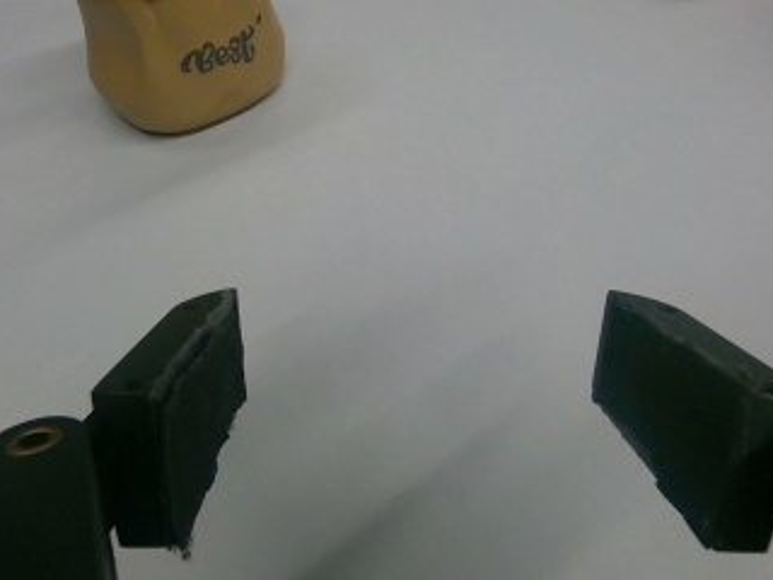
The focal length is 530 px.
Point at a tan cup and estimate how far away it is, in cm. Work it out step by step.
Position in the image: (184, 54)
Edges: (90, 66), (283, 66)
Apparent size = 283 - 90 = 193 px
Actual size ≈ 8.0 cm
Distance from the camera = focal length · actual size / apparent size = 530 · 8.0 / 193 = 22.0 cm
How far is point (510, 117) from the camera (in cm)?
25.0
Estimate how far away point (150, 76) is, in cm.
20.5
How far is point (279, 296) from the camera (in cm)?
18.6
